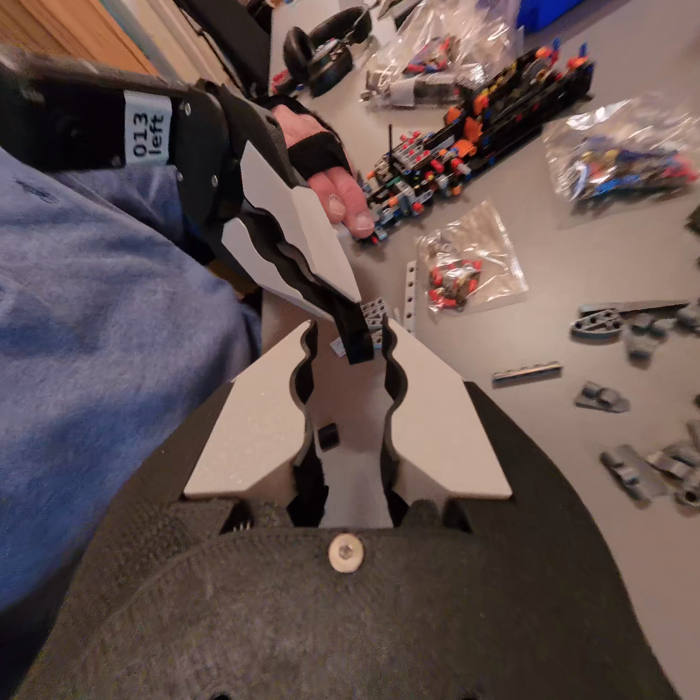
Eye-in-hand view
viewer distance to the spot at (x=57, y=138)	13.6cm
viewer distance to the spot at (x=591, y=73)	25.6cm
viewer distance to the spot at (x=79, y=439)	20.0cm
